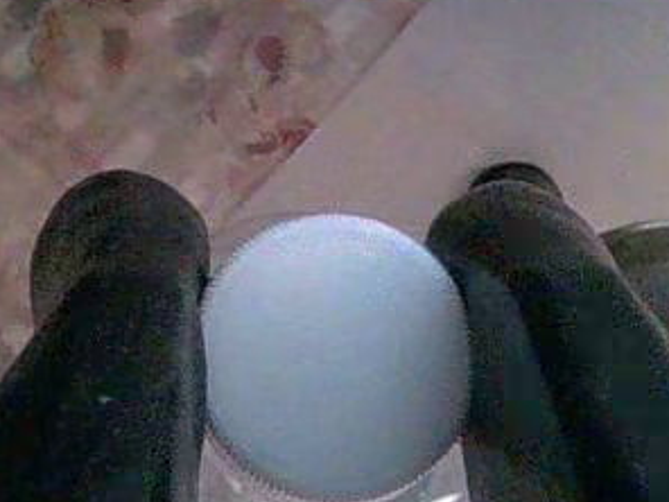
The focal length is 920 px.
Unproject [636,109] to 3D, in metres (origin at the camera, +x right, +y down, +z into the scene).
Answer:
(0.207, -0.098, 0.647)

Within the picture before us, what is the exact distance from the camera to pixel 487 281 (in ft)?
0.289

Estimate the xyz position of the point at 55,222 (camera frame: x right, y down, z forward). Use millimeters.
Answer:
(-32, -3, 103)

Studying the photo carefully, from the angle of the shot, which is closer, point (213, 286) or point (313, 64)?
point (213, 286)

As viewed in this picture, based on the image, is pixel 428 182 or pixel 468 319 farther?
pixel 428 182

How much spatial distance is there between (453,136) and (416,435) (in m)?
0.583

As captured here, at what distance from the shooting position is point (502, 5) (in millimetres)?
643

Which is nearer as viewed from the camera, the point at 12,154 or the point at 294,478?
the point at 294,478

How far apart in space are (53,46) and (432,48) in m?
0.279

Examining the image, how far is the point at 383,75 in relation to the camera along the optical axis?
654mm

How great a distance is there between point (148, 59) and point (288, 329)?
1.988ft

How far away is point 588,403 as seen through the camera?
69mm

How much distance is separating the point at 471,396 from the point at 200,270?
2.9cm

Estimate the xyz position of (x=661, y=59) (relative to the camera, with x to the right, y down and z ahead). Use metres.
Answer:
(0.223, -0.132, 0.642)

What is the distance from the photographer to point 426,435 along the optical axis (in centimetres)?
8.8

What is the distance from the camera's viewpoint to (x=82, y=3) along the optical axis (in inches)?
25.84

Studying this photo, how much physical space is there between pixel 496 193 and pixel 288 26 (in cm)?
57.5

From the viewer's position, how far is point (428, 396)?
8.8 centimetres

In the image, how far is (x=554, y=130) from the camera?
0.652 m

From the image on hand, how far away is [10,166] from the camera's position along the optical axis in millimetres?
678

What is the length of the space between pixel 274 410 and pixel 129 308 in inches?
0.69
